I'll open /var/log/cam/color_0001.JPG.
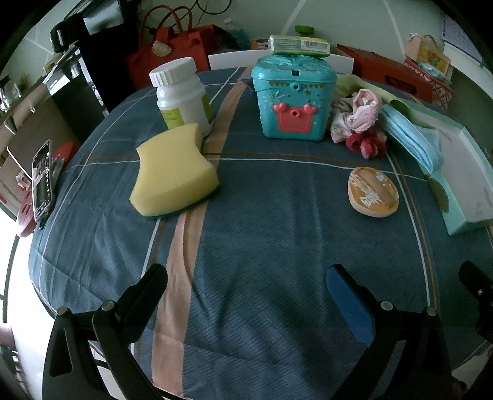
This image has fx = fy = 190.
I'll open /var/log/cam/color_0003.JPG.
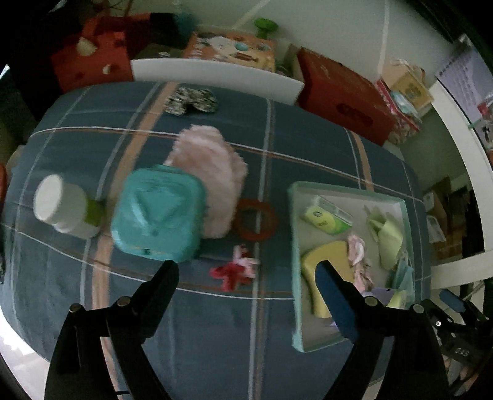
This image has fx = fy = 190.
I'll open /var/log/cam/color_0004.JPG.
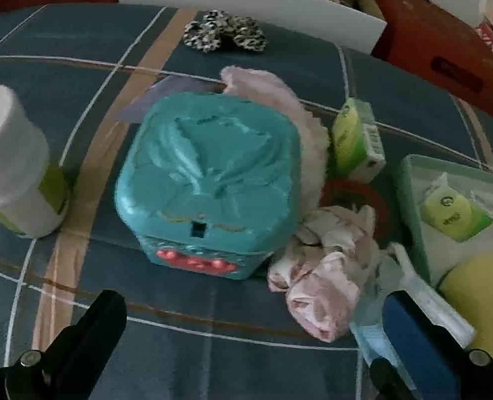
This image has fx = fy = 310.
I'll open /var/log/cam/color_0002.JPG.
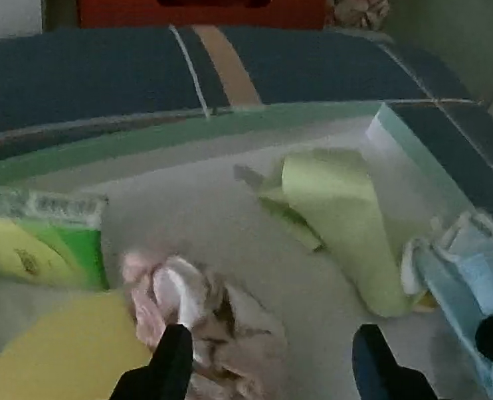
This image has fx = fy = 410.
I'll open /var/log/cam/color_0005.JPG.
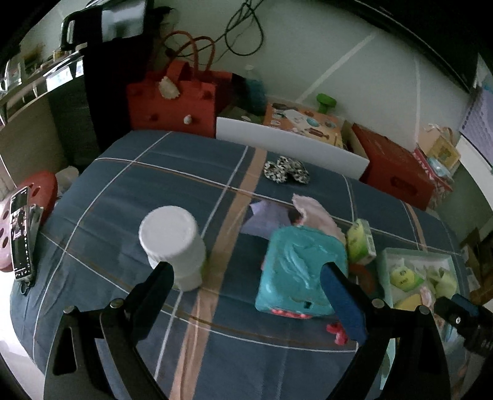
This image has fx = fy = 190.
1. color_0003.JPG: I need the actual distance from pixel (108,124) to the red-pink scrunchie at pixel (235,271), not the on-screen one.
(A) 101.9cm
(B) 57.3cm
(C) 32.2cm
C
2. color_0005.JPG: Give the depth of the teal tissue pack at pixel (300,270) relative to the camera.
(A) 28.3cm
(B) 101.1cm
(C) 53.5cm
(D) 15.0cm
D
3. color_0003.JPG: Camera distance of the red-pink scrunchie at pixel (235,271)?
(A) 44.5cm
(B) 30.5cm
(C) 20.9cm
C
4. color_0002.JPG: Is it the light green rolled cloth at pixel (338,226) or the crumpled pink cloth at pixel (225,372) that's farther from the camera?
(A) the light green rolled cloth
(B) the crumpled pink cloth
A
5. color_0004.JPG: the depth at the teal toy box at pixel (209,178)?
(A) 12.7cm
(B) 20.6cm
A
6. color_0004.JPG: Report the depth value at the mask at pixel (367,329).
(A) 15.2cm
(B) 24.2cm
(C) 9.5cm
A
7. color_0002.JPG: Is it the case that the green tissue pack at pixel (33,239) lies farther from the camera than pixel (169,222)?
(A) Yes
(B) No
B
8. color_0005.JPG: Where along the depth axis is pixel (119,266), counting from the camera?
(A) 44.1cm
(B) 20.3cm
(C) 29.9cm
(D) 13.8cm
B
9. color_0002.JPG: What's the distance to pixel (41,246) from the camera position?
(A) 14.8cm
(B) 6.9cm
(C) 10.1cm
A
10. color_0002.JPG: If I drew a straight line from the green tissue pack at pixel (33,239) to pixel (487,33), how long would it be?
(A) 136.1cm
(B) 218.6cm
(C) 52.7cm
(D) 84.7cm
A
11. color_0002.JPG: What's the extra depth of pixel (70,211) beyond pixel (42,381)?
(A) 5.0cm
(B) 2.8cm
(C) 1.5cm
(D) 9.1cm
B
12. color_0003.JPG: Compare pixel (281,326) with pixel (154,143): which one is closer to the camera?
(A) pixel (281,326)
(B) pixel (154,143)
A
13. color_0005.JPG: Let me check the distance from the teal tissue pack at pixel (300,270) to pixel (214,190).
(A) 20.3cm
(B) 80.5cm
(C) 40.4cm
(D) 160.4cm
A
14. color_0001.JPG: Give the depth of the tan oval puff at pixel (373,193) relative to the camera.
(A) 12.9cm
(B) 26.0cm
A
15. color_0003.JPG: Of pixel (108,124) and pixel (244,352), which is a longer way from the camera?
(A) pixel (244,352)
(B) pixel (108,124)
B
